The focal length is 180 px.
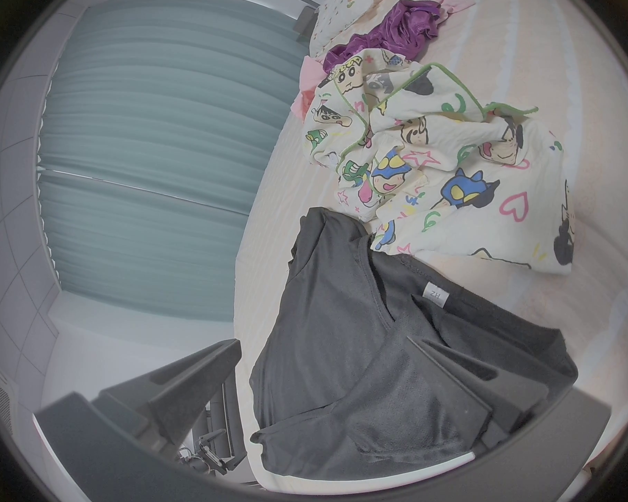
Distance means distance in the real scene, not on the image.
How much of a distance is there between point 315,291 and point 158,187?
1.668 metres

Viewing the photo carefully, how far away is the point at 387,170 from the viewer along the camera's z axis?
0.134m

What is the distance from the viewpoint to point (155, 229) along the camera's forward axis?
132.3 cm

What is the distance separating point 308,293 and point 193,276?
195.5cm

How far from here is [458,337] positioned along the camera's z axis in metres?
0.098

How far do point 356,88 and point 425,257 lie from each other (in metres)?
0.159

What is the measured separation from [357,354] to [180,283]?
7.174ft

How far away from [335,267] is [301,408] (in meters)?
0.245

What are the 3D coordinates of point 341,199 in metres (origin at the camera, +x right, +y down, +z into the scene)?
(0.034, -0.064, 0.216)

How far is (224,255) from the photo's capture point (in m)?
1.727

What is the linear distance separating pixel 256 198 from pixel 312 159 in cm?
94.5

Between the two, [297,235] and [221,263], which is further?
[221,263]

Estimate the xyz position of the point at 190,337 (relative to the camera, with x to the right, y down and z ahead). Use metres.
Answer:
(-1.576, 1.095, 1.880)

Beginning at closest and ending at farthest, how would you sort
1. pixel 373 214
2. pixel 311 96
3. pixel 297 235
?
pixel 373 214, pixel 311 96, pixel 297 235

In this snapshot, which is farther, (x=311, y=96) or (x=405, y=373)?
(x=311, y=96)

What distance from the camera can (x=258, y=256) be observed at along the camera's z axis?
0.703 metres

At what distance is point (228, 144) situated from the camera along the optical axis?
1202 mm

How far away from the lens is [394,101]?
0.100 m

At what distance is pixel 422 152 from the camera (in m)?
0.116

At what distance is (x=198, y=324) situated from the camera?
207.5 cm

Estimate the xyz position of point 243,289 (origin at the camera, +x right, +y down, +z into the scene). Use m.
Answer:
(-0.358, 0.195, 0.861)

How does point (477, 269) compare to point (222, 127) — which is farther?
point (222, 127)

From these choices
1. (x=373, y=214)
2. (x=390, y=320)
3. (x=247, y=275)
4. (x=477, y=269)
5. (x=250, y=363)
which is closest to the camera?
(x=477, y=269)
